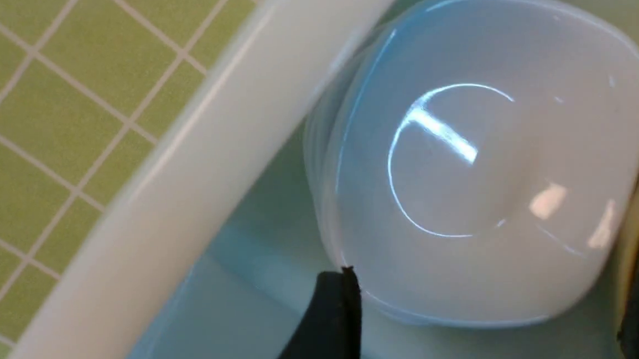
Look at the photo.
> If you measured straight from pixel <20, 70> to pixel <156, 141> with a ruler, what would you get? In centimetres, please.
6.4 cm
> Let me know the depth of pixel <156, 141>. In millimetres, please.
235 mm
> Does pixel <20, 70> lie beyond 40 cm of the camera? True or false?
false
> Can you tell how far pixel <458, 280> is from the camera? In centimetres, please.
21.3 cm
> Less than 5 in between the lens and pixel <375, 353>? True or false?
false
